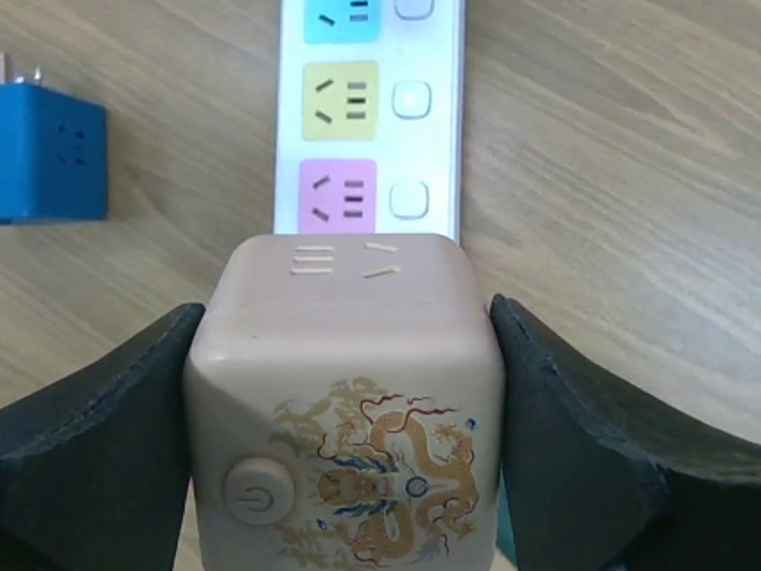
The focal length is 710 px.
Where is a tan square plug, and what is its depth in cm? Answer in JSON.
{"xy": [345, 368], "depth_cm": 11.5}
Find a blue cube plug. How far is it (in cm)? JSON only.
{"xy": [15, 153], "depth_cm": 30.2}
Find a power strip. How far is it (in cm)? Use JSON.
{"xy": [368, 121], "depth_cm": 29.8}
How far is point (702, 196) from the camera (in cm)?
29.7
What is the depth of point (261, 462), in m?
0.118
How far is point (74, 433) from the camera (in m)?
0.083
